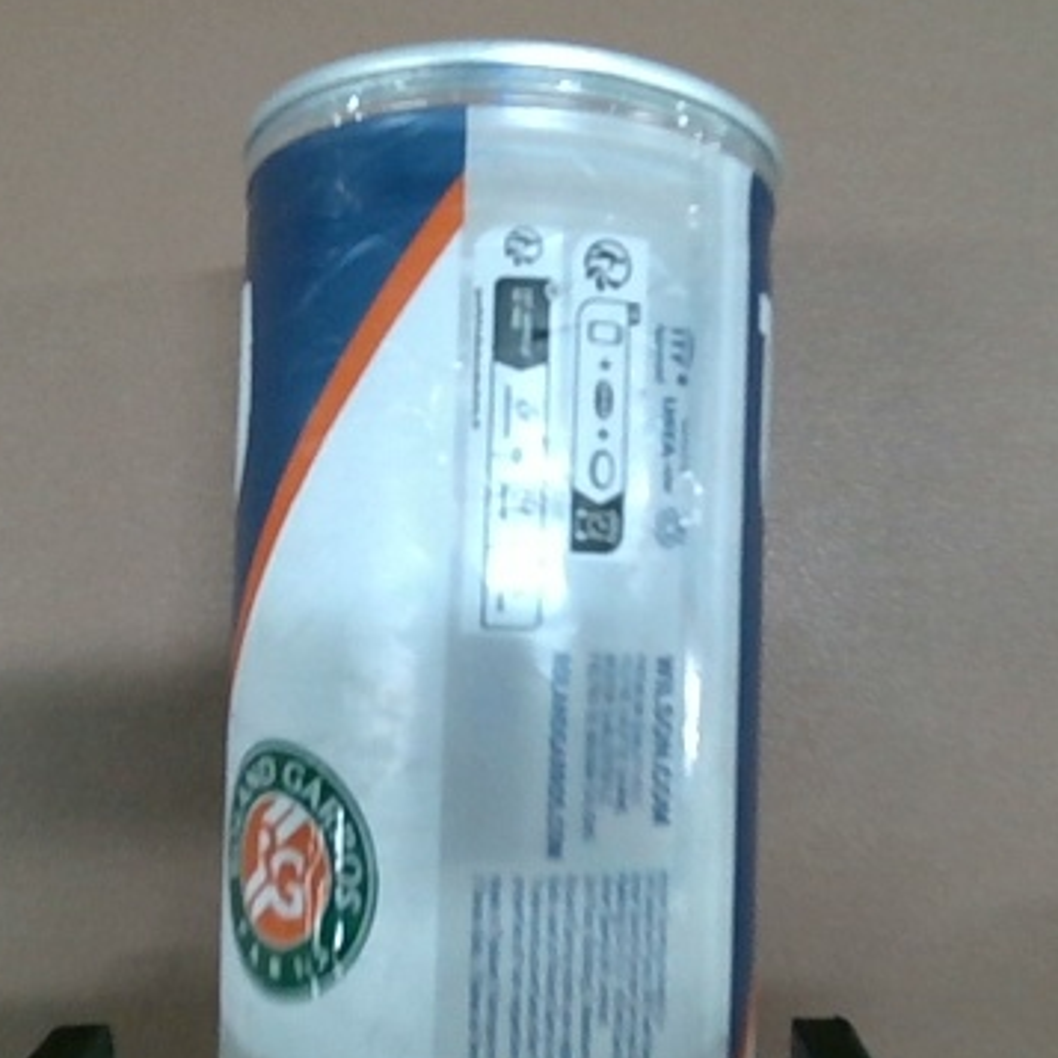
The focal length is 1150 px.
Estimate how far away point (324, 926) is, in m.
0.131
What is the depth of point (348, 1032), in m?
0.130
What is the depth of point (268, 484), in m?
0.137
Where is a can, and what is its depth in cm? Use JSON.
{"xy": [487, 887], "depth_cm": 12.8}
